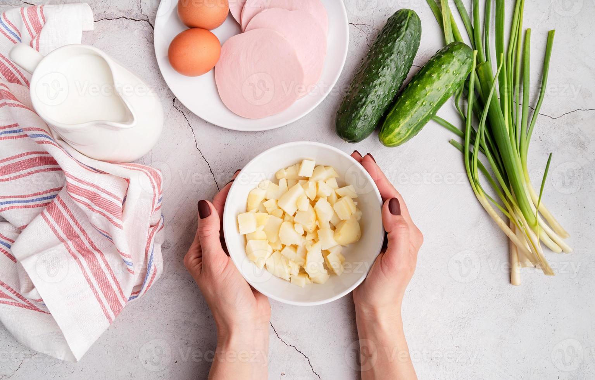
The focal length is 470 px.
- the cucumber with bumpy skin at (379, 76) width, estimated: 1.9 in
- the cucumber with bumpy skin at (379, 76) actual length: 6.1 in
- grip width for the brown egg at (194, 52): 1.9 in
- the cucumber with bumpy skin at (379, 76) depth from viewpoint: 19.3 in
- the round ham slice at (257, 74) width estimate: 3.7 in
- the round ham slice at (257, 74) vs the white milk jug closest: the white milk jug
- the white milk jug real-world length: 6.0 in
- camera range to the brown egg at (194, 52): 18.6 in
